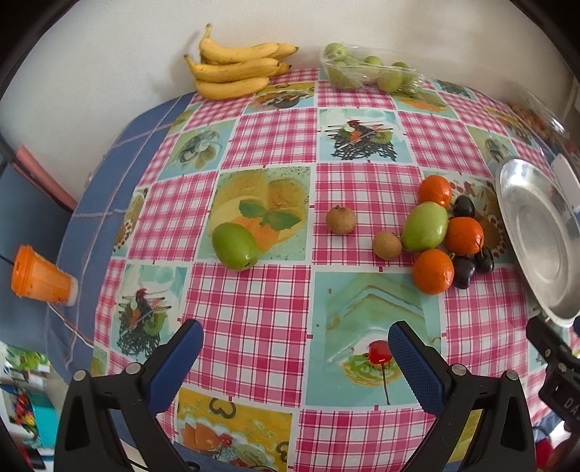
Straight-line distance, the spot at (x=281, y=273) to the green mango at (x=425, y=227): 13.2 centimeters.
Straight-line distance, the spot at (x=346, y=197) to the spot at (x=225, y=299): 15.6 centimeters.
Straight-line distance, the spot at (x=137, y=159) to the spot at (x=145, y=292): 30.5 centimeters.
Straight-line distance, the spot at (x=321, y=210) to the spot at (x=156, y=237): 20.5 centimeters.
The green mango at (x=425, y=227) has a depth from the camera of 16.0 centimeters.
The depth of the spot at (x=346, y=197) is 21.9 centimeters.
